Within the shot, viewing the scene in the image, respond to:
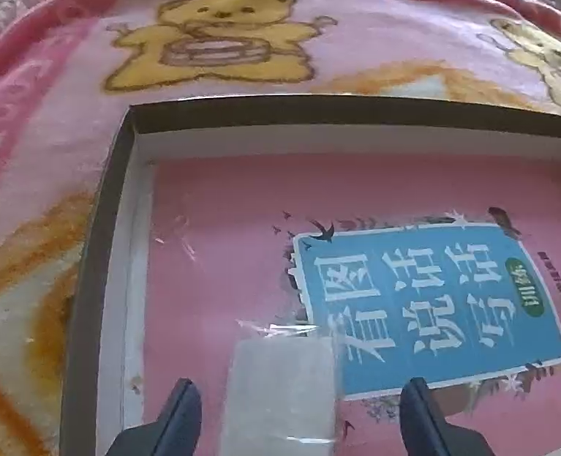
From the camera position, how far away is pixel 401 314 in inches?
7.18

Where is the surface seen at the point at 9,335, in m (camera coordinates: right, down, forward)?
(-0.123, 0.045, 0.173)

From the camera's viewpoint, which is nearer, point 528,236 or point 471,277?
point 471,277

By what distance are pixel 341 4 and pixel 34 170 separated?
1.151 feet

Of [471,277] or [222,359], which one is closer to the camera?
[222,359]

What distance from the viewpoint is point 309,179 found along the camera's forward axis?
23.9 centimetres

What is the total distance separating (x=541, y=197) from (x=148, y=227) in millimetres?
231

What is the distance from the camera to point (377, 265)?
7.90 inches

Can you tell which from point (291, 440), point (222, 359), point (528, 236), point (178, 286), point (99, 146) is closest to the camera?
point (291, 440)

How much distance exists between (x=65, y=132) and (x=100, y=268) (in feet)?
0.504

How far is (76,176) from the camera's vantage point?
24.1 centimetres

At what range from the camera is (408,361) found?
168mm

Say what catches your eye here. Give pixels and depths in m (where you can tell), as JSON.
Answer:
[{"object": "pink book", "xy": [445, 195], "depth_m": 0.241}, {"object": "pink bear-print blanket", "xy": [6, 143], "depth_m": 0.264}, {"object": "shallow dark-rimmed box", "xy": [350, 110], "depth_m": 0.243}, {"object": "frosted clear packet", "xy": [277, 438]}]

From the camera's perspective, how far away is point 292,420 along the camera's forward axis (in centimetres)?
13.9

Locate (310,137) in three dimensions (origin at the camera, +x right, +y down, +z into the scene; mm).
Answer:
(16, -51, 248)

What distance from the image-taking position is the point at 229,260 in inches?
7.91

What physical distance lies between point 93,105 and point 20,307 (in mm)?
162

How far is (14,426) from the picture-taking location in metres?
0.145
